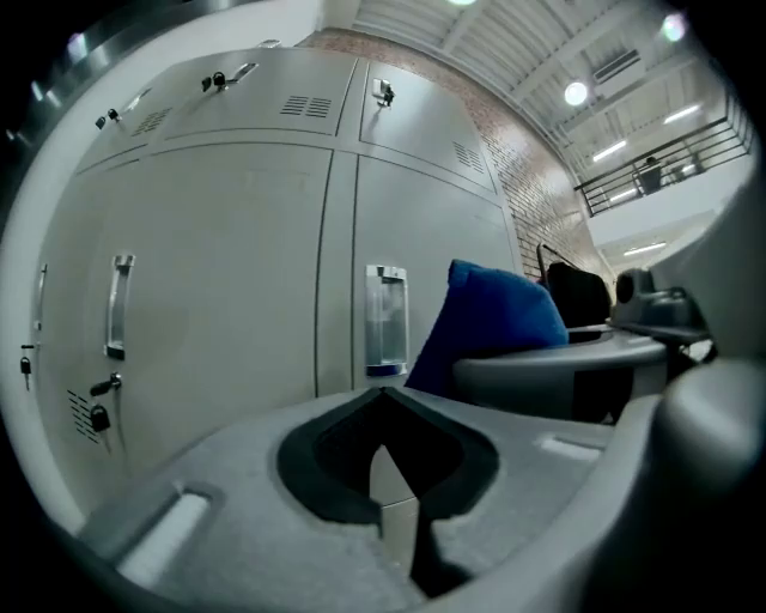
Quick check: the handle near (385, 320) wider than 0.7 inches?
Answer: yep
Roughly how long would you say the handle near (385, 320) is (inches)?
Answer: The physical length of the handle near (385, 320) comes to roughly 4.2 inches.
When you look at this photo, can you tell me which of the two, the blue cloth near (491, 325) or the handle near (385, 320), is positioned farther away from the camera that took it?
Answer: Checking the blue cloth near (491, 325) against the handle near (385, 320), the farther from the camera turns out to be the handle.
